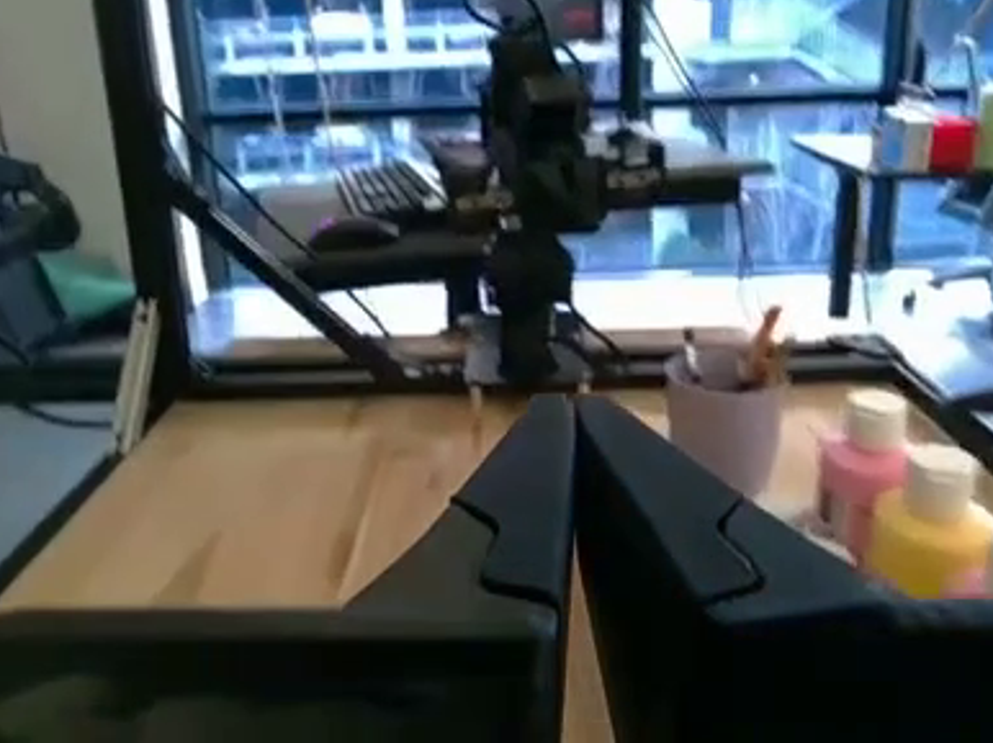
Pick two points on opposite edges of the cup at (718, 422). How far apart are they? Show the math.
Physical size ~ 6.8 cm
Opposite edges: (670, 422), (780, 422)
Size in pixels = 780 - 670 = 110 px
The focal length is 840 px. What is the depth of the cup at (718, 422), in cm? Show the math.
Distance from the camera = focal length * physical size / size in pixels = 840 * 6.8 / 110 = 51.9 cm
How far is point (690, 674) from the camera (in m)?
0.061
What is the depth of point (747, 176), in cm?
128.2
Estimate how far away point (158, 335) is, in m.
0.808
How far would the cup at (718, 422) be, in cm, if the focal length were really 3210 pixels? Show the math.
Distance from the camera = focal length * physical size / size in pixels = 3210 * 6.8 / 110 = 198.4 cm
